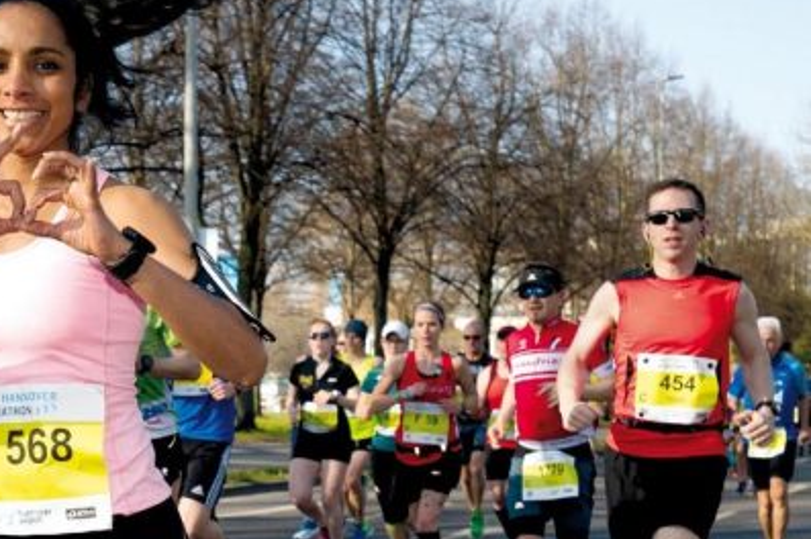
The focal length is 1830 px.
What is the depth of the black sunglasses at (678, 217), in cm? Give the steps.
Edges: (643, 219), (703, 214)
Physical span: about 24.6 cm
Span in pixels = sqrt((703 - 643)^2 + (219 - 214)^2) = 60 px
Distance from the camera = focal length * physical span / span in pixels = 1830 * 24.6 / 60 = 750.3 cm
